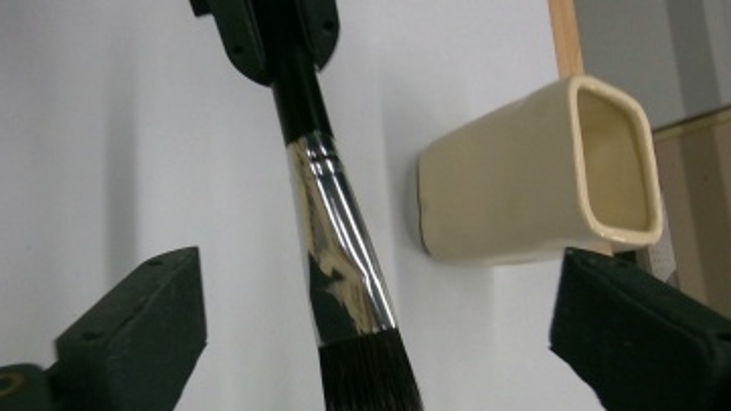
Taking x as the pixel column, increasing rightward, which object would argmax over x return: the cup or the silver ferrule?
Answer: the cup
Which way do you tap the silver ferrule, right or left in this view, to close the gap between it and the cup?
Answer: right
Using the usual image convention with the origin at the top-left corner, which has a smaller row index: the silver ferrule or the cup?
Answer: the cup
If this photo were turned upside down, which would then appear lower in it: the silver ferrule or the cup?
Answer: the cup
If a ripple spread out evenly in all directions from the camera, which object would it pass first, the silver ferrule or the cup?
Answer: the silver ferrule
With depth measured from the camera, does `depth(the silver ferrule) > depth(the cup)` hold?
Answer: no
